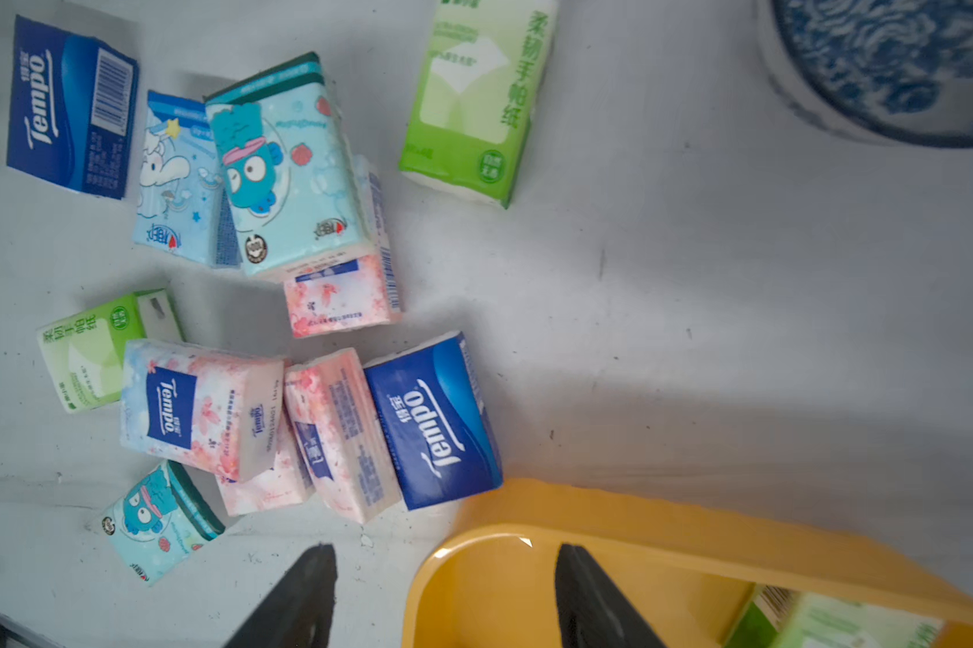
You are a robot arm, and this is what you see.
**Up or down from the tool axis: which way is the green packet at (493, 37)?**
Shift up.

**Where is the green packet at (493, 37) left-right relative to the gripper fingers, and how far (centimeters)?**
Close to 1.8 centimeters right.

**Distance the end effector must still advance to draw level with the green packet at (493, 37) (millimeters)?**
132 millimeters from the fingertips.

